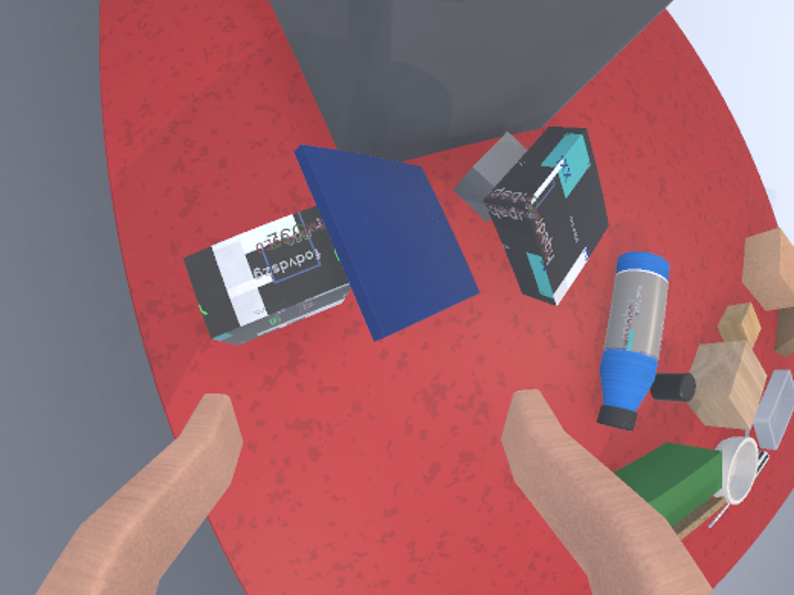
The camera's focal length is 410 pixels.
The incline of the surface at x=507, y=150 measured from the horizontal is 0°.
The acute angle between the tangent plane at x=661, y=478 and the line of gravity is 0°.
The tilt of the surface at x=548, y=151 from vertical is 36°.
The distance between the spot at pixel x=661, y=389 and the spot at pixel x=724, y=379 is 6.6cm.
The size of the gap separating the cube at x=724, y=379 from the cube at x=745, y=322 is 2.7cm.
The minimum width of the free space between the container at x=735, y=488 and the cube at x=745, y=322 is 8.9cm.
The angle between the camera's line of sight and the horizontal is 75°.
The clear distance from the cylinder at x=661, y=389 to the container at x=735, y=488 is 11.3cm.
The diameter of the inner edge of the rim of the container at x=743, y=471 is 6.2cm.
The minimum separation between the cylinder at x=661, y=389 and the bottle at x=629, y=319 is 3.0cm.
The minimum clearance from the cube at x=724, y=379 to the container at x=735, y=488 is 3.3cm.
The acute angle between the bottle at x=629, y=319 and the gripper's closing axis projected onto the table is 72°.
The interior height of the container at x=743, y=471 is 2.7cm.
